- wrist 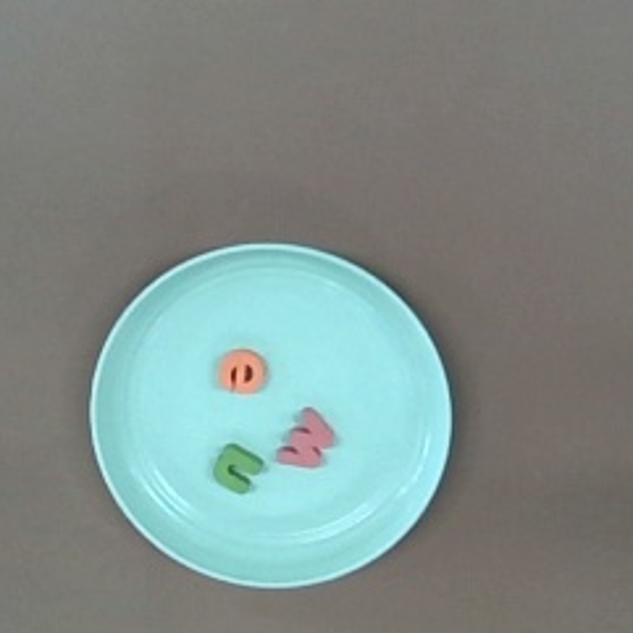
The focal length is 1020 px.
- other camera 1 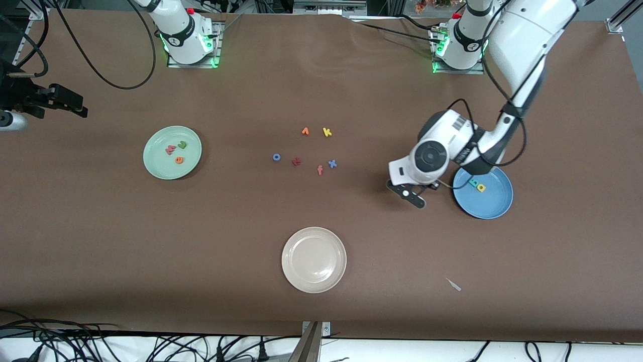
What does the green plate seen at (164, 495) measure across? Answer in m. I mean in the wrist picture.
0.199 meters
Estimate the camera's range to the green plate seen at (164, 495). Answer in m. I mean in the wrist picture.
0.587 meters
